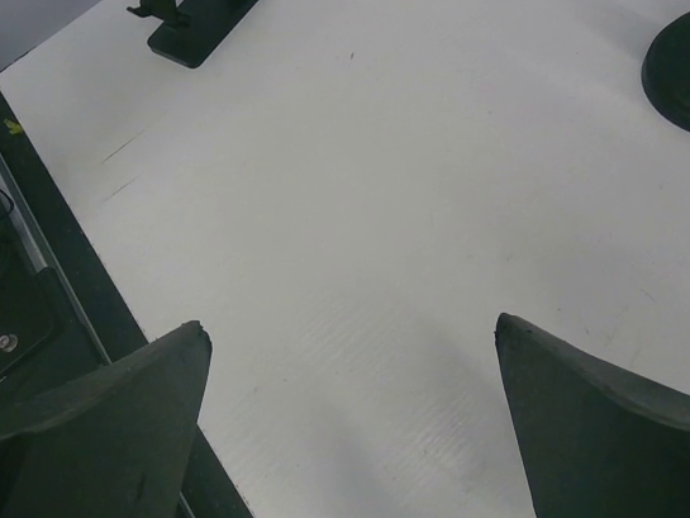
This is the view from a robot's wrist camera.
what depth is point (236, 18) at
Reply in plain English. 48 cm from the camera.
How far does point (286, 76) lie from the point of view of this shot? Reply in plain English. The depth is 44 cm.
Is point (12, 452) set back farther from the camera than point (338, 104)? no
